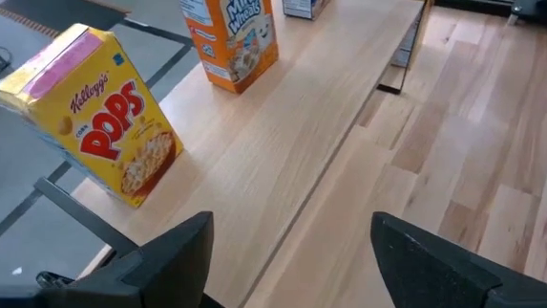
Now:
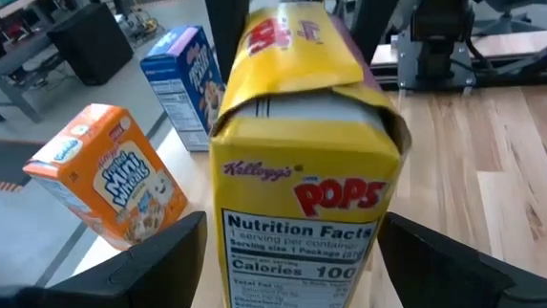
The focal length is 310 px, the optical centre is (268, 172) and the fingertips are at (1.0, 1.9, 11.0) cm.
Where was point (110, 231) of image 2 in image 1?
[217, 53]
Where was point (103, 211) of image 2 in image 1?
[219, 31]
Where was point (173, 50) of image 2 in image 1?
out of view
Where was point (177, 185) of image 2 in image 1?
[275, 37]
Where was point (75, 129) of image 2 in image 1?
out of view
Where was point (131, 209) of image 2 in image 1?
[238, 40]
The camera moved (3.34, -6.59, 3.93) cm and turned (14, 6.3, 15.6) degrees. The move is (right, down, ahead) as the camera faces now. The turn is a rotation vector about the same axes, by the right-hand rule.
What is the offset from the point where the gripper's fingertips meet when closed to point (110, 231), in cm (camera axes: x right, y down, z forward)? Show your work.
Match in image 1: (217, 53)
Lens distortion: small
With the camera's turn undone = (217, 53) rotated by (-14, -6.3, -15.6) degrees = (166, 153)
Disparity in y = 153 − 231 = -78 px
Pixels from centre = 153 − 172 = -19 px
Depth = (focal length × move down − pixels from centre × move ahead) / disparity = (310 × (-6.59) − (-19) × 3.93) / (-78) = (-2042.9 − (-74.67)) / (-78) = -1968.23 / (-78) = 25.2 cm
Right of the camera = (x − centre x) × depth / focal length = (110 − 268) × 25.2 / 310 = -12.8 cm
Down from the camera = (y − centre y) × depth / focal length = (231 − 172) × 25.2 / 310 = 4.8 cm
Offset = (right, down, depth) − fingertips = (-12.8, 4.8, 25.2) − (1.0, 1.9, 11.0) = (-13.8, 2.9, 14.2) cm
Would the fingertips close on that exact spot? no
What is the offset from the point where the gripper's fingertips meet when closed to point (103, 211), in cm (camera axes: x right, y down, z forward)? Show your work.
Match in image 1: (219, 31)
Lens distortion: small
With the camera's turn undone = (219, 31) rotated by (-14, -6.3, -15.6) degrees = (163, 133)
Disparity in y = 133 − 211 = -78 px
Pixels from centre = 133 − 172 = -39 px
Depth = (focal length × move down − pixels from centre × move ahead) / disparity = (310 × (-6.59) − (-39) × 3.93) / (-78) = (-2042.9 − (-153.27)) / (-78) = -1889.63 / (-78) = 24.2 cm
Right of the camera = (x − centre x) × depth / focal length = (103 − 268) × 24.2 / 310 = -12.9 cm
Down from the camera = (y − centre y) × depth / focal length = (211 − 172) × 24.2 / 310 = 3.0 cm
Offset = (right, down, depth) − fingertips = (-12.9, 3.0, 24.2) − (1.0, 1.9, 11.0) = (-13.9, 1.1, 13.2) cm
Would the fingertips close on that exact spot? no
